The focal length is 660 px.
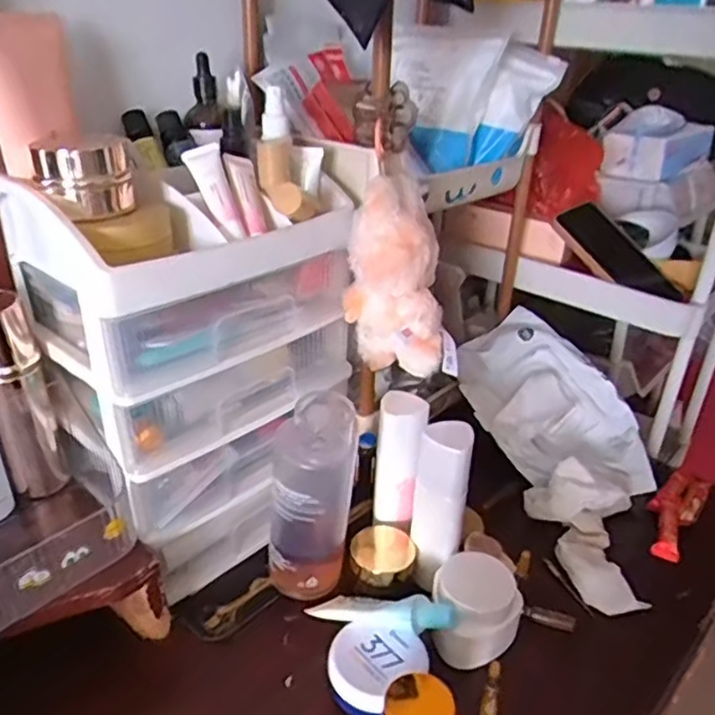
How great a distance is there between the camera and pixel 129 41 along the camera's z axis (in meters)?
0.541

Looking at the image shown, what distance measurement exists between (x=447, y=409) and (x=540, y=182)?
292mm

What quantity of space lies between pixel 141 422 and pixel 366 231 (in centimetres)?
22.2

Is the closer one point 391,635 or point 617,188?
point 391,635

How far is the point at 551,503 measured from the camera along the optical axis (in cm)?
61.2

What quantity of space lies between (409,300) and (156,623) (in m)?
0.318

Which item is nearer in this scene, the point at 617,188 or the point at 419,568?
the point at 419,568

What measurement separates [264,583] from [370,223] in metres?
0.317

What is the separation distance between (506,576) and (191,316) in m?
0.314

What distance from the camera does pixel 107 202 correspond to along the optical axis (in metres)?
0.460

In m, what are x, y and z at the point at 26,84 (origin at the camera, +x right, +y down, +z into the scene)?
(-0.227, -0.187, 0.451)

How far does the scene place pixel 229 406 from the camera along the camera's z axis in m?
0.535

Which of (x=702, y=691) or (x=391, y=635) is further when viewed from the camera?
(x=702, y=691)

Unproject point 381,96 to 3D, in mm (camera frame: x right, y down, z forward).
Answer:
(19, -205, 515)

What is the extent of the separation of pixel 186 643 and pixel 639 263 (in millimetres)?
625

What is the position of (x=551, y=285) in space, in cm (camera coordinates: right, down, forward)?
(22.6, -8.4, 76.5)

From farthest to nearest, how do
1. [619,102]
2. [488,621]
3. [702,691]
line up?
1. [702,691]
2. [619,102]
3. [488,621]

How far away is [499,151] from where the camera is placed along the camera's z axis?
668 mm

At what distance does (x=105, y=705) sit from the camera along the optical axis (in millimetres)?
468

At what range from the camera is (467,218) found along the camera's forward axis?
0.841 meters

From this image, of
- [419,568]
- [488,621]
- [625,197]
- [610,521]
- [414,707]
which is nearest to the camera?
[414,707]

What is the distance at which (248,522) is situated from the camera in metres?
0.590

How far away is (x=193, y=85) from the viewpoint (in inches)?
21.79
